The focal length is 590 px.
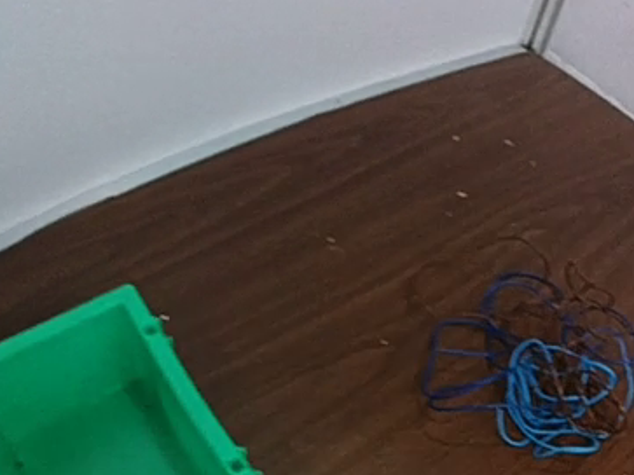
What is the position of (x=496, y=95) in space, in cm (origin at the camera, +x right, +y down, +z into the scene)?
(20.6, -17.0, 65.3)

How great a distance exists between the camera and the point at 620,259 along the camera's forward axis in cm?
48.4

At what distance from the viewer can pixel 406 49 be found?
0.656m

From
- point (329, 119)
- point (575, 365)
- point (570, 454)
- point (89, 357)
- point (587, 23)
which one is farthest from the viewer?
point (587, 23)

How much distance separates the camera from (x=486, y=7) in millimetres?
695

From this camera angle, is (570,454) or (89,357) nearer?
(89,357)

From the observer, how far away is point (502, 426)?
358 mm

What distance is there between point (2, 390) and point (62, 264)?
150 mm

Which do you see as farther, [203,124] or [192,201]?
[203,124]

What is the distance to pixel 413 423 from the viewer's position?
35.9cm

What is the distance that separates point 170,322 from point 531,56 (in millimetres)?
603

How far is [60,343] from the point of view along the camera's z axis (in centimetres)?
30.0

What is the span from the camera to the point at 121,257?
17.13 inches

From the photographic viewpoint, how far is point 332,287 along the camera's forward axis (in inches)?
16.99

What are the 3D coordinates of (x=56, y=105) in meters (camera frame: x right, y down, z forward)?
(-0.205, -0.106, 0.427)

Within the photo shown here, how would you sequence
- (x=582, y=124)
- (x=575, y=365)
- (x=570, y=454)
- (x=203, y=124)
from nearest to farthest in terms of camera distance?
(x=570, y=454)
(x=575, y=365)
(x=203, y=124)
(x=582, y=124)

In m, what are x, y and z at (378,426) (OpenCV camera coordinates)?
(0.038, 0.120, 0.356)

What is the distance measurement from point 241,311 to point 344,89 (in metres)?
0.322

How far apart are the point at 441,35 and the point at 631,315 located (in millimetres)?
407

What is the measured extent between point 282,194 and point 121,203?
0.445 feet

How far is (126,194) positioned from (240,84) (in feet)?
0.486

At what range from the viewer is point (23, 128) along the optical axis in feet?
1.374

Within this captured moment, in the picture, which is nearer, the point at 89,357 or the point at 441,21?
the point at 89,357
